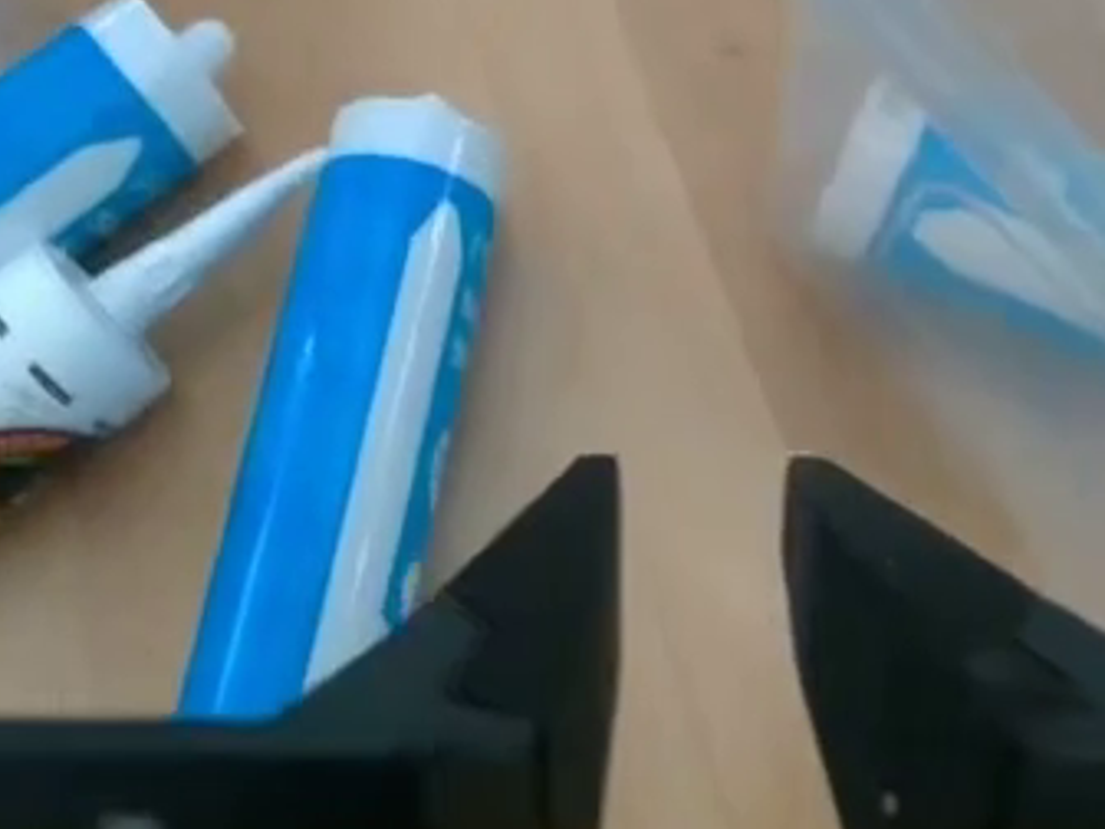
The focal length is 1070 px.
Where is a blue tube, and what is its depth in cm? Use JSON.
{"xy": [323, 541], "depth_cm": 25.2}
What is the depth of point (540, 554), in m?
0.087
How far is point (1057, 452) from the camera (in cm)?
29.8
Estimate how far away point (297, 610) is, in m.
0.248
